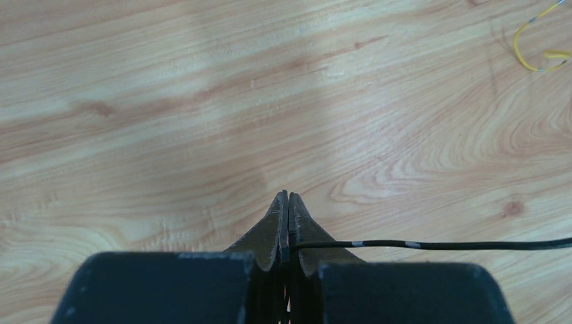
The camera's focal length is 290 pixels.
[request] Could you check if the surface at (422, 162) is closer to the camera than 30 cm? (yes/no)
[reply] Yes
[request] The surface at (347, 75) — depth?
[reply] The surface at (347, 75) sits about 17.3 cm away.
[request] Say the depth of the surface at (357, 252).
[reply] About 19.4 cm.
[request] please estimate depth for the surface at (301, 73)
[reply] It's 17.0 cm away.
